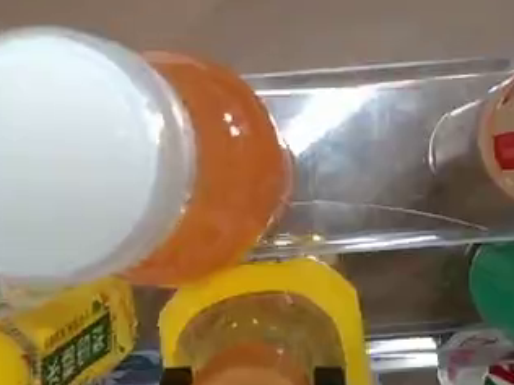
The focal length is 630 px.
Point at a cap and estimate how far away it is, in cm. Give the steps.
Position in the image: (56, 155)
Edge pixels: (51, 279), (58, 29)
Size in the image = sqrt((58 - 51)^2 + (279 - 29)^2) = 250 px
Real size ≈ 3.7 cm
Depth = focal length * real size / size in the image = 630 * 3.7 / 250 = 9.3 cm
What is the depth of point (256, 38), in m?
0.479
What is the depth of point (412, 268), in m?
0.401
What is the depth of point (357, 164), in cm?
28.2
